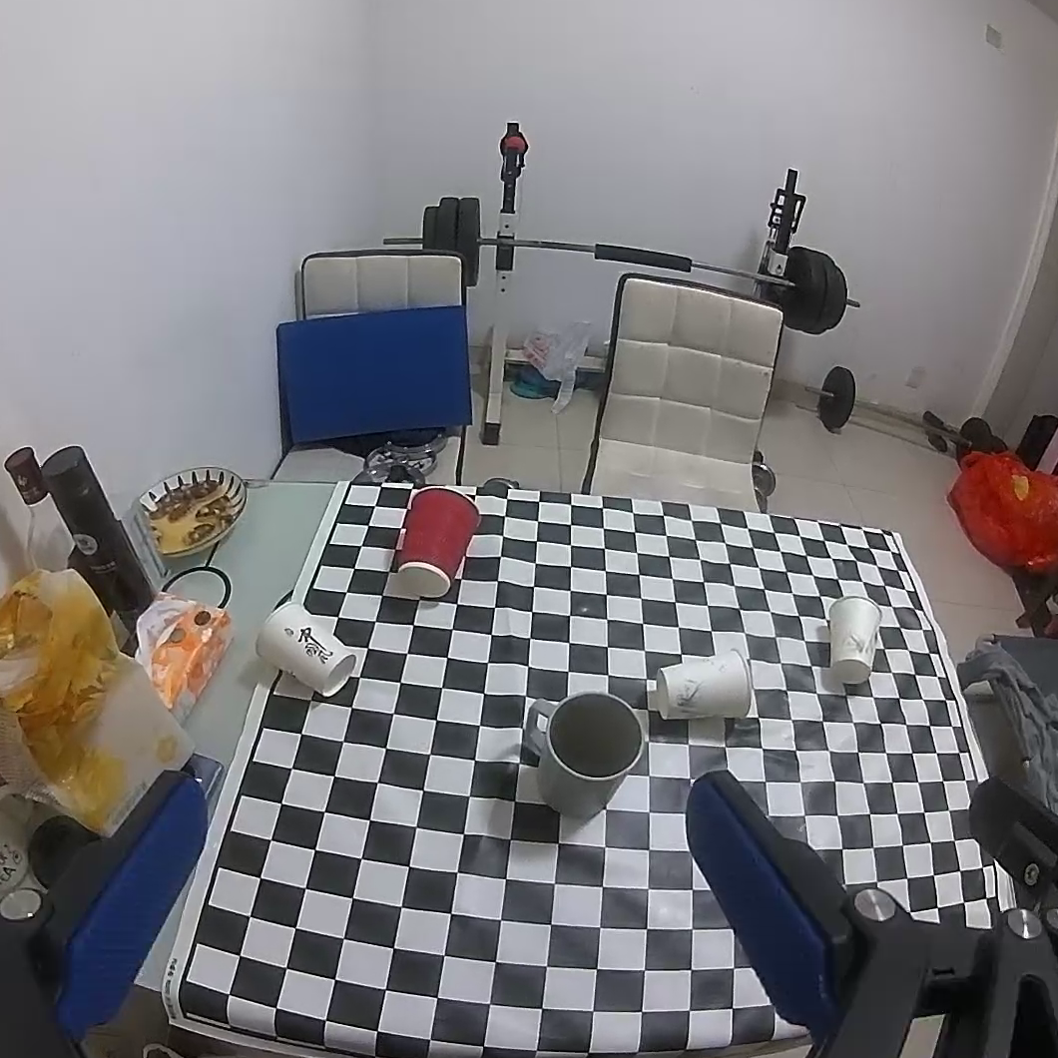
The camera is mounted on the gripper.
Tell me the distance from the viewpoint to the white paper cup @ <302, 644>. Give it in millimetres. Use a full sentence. The camera depth at the white paper cup @ <302, 644> is 616mm.
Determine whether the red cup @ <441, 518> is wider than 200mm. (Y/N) N
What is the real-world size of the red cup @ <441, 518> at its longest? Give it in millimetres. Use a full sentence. The maximum extent of the red cup @ <441, 518> is roughly 133mm.
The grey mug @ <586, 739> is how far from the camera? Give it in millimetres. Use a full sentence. The distance from the camera to the grey mug @ <586, 739> comes out to 538mm.
